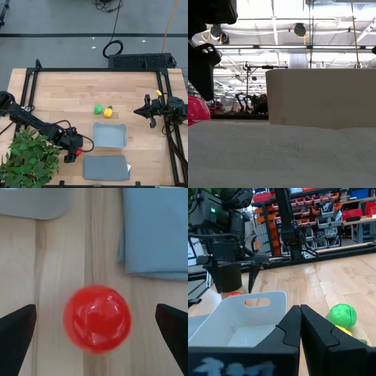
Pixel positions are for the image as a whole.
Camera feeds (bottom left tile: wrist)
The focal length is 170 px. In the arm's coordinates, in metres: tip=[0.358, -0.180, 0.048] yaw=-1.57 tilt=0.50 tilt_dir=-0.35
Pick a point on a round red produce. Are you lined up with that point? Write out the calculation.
Round red produce: at (96, 317)
Going straight down, the gripper lands at: (91, 311)
Gap right in the image ~ 0.003 m
Gap up in the image ~ -0.005 m
Image right, in the arm's axes = (cos(yaw), sin(yaw)) = (cos(-1.57), sin(-1.57)) = (0.001, -1.000)
Image up, in the arm's axes = (-sin(yaw), cos(yaw)) = (1.000, 0.001)
Move = gap right * image right + gap up * image up = 0.003 * (0.001, -1.000) + (-0.005) * (1.000, 0.001) = (-0.005, -0.003) m
New position = tip + move = (0.358, -0.180) + (-0.005, -0.003) = (0.353, -0.183) m
Distance to move = sqrt((-0.005)**2 + (-0.003)**2) = 0.006 m
Lined up (within 0.02 m)? 0.006 < 0.02, so yes
